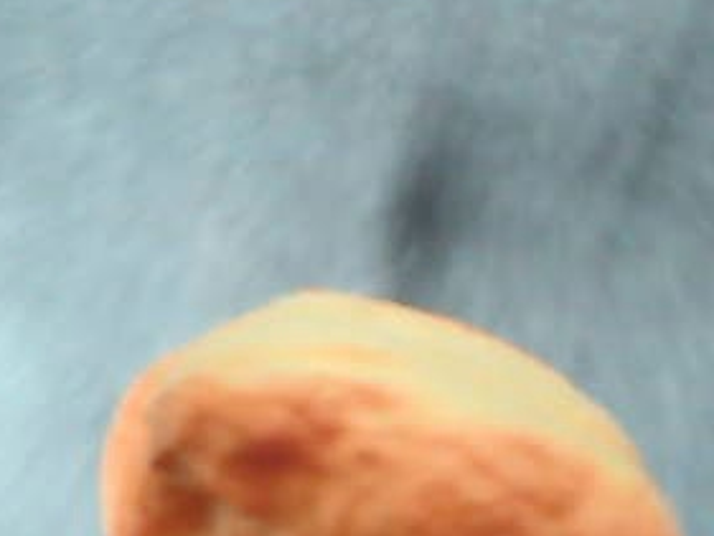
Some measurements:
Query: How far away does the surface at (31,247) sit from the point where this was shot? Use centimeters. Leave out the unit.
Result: 16.3
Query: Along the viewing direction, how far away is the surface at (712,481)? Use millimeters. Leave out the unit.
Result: 150
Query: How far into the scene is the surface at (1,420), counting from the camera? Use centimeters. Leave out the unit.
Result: 16.9
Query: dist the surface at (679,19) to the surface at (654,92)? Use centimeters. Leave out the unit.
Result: 0.9
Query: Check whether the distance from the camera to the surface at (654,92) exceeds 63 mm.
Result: yes
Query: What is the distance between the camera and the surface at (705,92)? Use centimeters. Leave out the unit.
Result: 14.2
